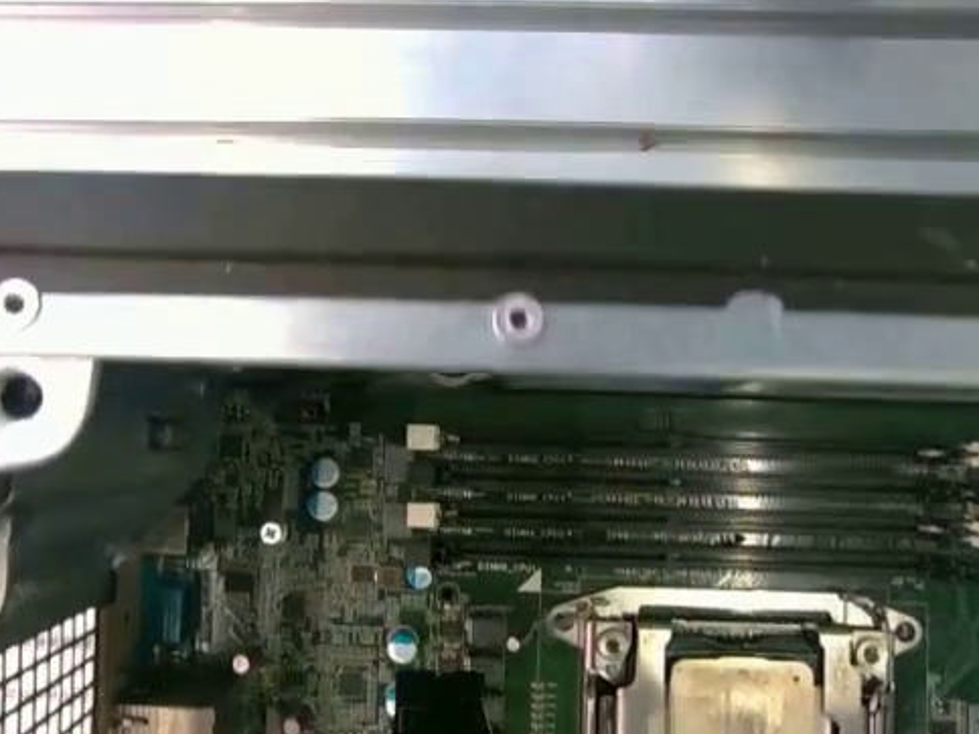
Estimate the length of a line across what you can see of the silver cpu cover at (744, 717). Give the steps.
Real size ≈ 8.2 cm
Edges: (583, 712), (891, 723)
Apparent size = √((891 − 583)² + (723 − 712)²) = 308 px
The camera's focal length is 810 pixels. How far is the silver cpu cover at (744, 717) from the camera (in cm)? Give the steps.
Depth = focal length × real size ÷ apparent size = 810 × 8.2 ÷ 308 = 21.6 cm
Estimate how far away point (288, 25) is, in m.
0.26
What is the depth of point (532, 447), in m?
0.22
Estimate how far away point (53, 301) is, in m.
0.08
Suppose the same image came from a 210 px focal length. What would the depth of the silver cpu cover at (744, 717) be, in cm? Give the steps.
Depth = focal length × real size ÷ apparent size = 210 × 8.2 ÷ 308 = 5.6 cm
